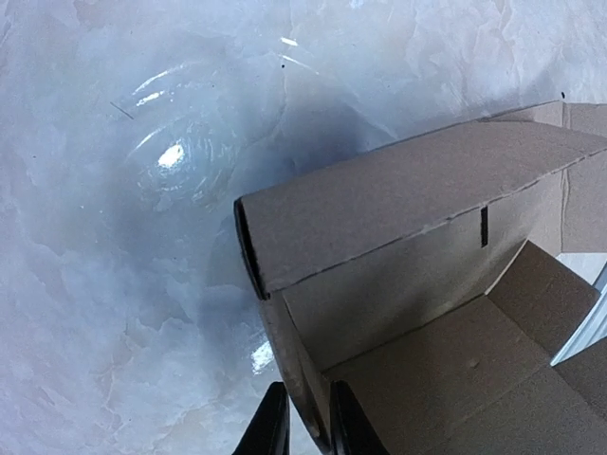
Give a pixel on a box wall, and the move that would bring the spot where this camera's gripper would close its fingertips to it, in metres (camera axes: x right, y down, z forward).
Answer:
(407, 218), offset (0.025, -0.053, -0.010)

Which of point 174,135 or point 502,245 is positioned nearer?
point 174,135

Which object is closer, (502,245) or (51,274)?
(51,274)

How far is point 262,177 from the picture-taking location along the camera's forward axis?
134 mm

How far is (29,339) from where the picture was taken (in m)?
0.127

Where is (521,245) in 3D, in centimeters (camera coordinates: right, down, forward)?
(12.2, 1.0, 16.2)

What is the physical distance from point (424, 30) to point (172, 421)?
23.8 cm

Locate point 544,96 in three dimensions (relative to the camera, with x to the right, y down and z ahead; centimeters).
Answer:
(14.3, -7.9, 15.3)

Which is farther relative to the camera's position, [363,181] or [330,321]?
[330,321]

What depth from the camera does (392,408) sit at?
0.127m

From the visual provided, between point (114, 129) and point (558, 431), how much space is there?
221mm

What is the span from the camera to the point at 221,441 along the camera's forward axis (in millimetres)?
162

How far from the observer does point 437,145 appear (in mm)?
127

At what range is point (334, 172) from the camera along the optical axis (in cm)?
12.6

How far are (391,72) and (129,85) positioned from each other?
0.111 meters

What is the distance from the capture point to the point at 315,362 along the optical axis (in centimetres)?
15.0

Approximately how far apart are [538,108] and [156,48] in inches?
7.83

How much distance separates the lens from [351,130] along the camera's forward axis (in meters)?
0.137
